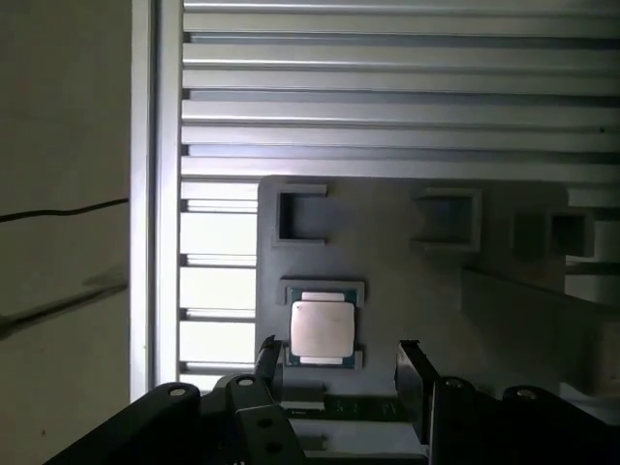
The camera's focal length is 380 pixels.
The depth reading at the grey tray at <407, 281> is 268 millimeters.
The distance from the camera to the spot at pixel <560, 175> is 269 millimeters.
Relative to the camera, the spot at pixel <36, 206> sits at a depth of 1113 millimeters.
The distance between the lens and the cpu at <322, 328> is 255 millimeters.
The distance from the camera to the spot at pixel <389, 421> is 248 millimeters.
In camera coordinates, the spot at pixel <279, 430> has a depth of 87 millimeters.
